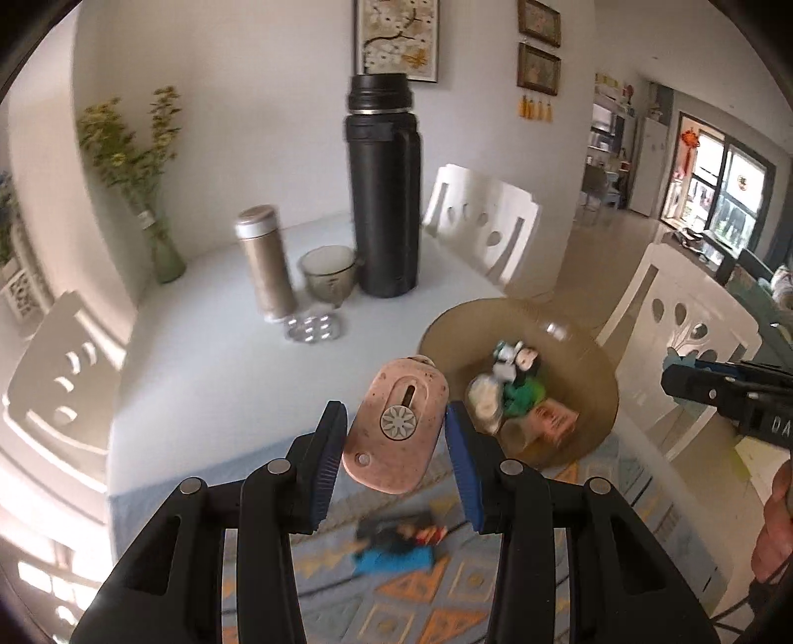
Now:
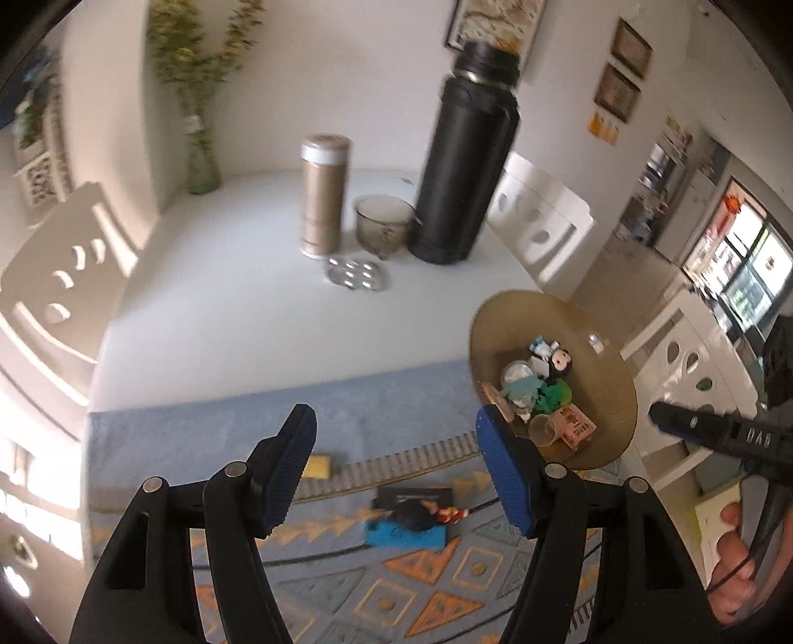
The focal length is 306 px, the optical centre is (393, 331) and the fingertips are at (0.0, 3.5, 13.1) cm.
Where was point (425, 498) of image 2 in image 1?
[403, 523]
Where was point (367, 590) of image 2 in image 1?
[367, 615]
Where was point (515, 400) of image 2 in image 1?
[481, 413]
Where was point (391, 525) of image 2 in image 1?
[375, 553]
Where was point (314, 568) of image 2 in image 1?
[315, 601]
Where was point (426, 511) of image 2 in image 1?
[401, 536]
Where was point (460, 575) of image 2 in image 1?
[456, 590]
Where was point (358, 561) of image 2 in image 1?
[352, 590]
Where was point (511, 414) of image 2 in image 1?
[480, 427]
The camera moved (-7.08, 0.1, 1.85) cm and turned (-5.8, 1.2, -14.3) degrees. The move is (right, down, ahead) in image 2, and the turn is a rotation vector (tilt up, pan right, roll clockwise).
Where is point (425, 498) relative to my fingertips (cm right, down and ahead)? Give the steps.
In image 1: (403, 523)
Lens distortion: too large to triangulate
Depth ≈ 26.4 cm
Right of the camera ≈ 3.2 cm
Down from the camera ≈ 16.2 cm
From the fingertips = (right, down, depth) - fingertips = (3.2, 16.2, 26.4) - (0.0, 3.5, 13.1) = (3.2, 12.7, 13.3) cm
If I closed now, would that point be between the fingertips? no
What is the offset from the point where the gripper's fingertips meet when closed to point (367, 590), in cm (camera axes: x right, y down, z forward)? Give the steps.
In image 1: (367, 615)
Lens distortion: too large to triangulate
Depth ≈ 20.4 cm
Right of the camera ≈ -2.4 cm
Down from the camera ≈ 23.8 cm
From the fingertips = (right, down, depth) - fingertips = (-2.4, 23.8, 20.4) - (0.0, 3.5, 13.1) = (-2.4, 20.3, 7.3) cm
If I closed now, would that point be between the fingertips? no
